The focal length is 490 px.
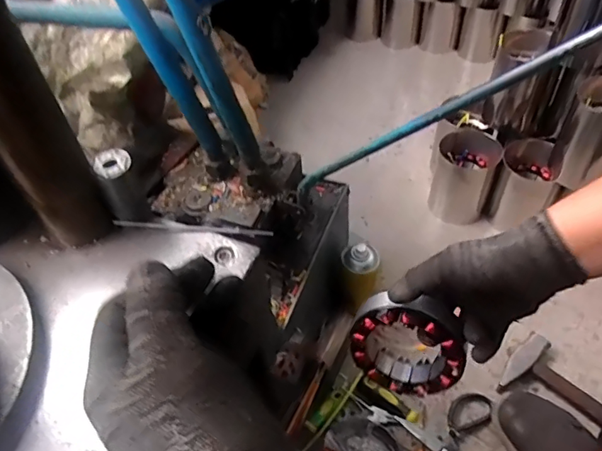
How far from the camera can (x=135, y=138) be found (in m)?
0.686

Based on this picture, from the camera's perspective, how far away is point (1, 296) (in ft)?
1.413

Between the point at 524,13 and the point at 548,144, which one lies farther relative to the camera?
the point at 524,13

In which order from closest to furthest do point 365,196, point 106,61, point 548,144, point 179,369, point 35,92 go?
point 179,369, point 35,92, point 106,61, point 548,144, point 365,196

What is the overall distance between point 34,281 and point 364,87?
3.679 feet

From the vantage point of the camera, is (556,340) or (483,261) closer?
(483,261)

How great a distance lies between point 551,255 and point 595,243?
0.033m

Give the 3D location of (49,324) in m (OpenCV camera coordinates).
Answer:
(-0.223, 0.088, 0.434)

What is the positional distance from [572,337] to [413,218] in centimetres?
38.6

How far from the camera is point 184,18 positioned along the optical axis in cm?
47.4

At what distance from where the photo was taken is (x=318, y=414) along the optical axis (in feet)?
2.457

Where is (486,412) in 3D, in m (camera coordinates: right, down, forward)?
(0.296, 0.299, 0.783)

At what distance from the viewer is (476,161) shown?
1042 millimetres

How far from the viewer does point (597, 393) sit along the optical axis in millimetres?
799

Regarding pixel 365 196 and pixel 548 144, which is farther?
pixel 365 196

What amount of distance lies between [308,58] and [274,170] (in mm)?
931

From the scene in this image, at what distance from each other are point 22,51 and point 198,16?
0.546 ft

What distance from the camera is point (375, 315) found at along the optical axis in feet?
1.613

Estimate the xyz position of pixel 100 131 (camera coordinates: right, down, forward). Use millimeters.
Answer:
(-264, -123, 645)

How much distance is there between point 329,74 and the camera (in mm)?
1443

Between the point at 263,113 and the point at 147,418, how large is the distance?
1.216 metres

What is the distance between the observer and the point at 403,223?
1071mm

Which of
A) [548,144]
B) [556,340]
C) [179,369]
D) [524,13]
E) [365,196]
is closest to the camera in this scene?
[179,369]
